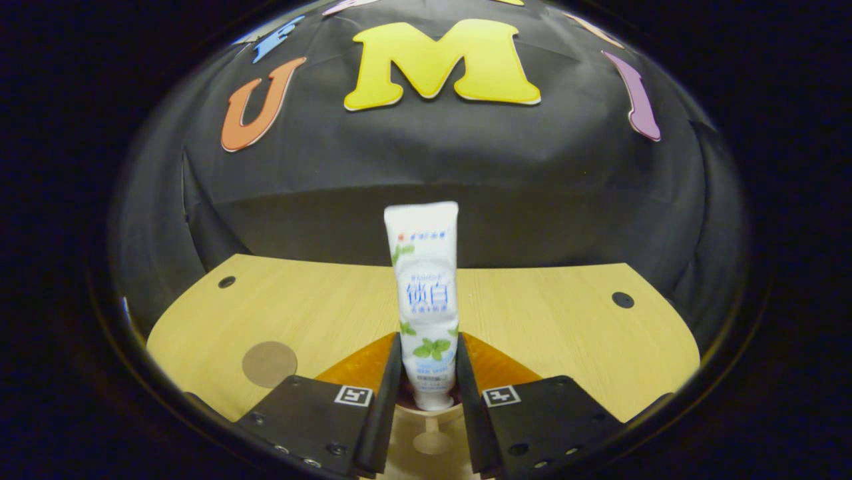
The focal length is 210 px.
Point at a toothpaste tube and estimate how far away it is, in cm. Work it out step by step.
Location: (426, 301)
Edge pixels: (398, 306), (457, 306)
Apparent size = 457 - 398 = 59 px
Real size ≈ 3.2 cm
Distance = focal length · real size / apparent size = 210 · 3.2 / 59 = 11.4 cm
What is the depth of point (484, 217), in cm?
37.9
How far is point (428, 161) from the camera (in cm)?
33.6
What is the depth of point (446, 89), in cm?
27.5
